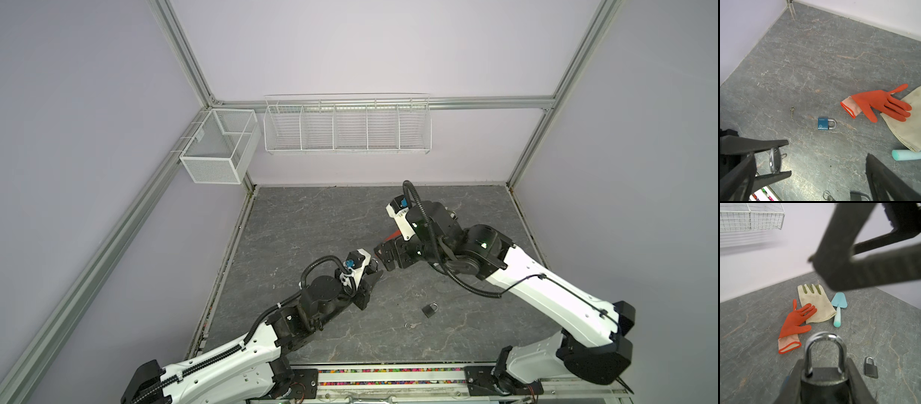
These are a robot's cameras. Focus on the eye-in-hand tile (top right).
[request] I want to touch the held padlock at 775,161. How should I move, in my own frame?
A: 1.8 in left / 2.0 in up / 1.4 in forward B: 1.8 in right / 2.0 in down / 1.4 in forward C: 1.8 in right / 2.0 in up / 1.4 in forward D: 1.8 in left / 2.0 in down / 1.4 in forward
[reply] D
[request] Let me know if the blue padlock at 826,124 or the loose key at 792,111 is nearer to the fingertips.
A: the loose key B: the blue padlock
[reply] B
